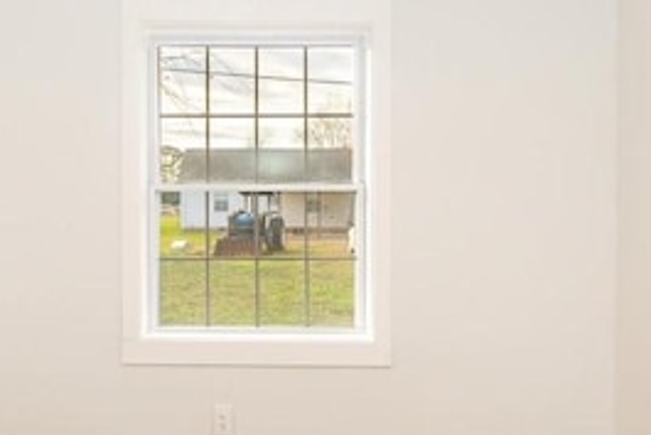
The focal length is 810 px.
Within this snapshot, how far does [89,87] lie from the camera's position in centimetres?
342

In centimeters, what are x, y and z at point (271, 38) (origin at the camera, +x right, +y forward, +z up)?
(-25, 360, 80)

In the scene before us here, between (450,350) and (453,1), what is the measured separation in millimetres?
1515

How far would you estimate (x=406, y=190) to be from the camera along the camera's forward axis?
3.56 m

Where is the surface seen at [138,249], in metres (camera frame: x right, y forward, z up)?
(-0.82, 3.47, -0.14)

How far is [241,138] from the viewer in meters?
3.65

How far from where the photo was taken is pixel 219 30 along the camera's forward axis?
11.6 feet

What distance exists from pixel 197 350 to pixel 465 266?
122cm

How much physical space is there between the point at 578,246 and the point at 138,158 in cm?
195

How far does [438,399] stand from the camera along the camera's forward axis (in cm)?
357

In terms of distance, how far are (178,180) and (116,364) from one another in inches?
33.7

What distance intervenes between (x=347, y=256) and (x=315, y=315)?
1.00 feet

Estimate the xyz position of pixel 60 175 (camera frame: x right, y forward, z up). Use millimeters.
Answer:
(-1148, 3417, 181)

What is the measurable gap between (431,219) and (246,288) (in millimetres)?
880

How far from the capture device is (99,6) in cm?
342

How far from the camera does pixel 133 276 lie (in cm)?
346

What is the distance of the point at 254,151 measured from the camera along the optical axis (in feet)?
12.0

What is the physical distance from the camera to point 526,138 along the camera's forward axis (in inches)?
141
